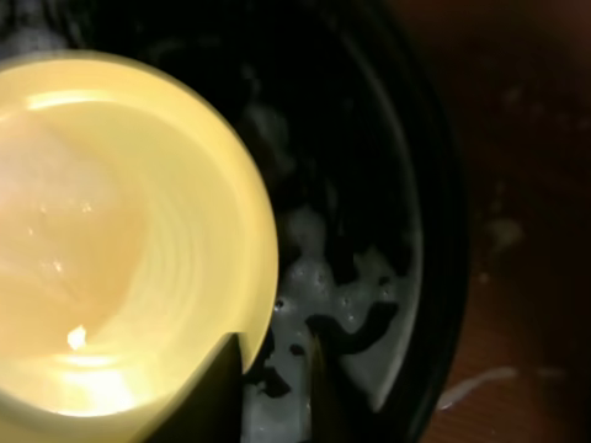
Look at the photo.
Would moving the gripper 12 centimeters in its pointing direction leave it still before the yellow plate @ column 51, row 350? no
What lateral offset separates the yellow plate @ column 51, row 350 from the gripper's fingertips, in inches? left 4.2 inches
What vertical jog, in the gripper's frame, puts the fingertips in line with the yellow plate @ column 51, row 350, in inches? down 2.6 inches
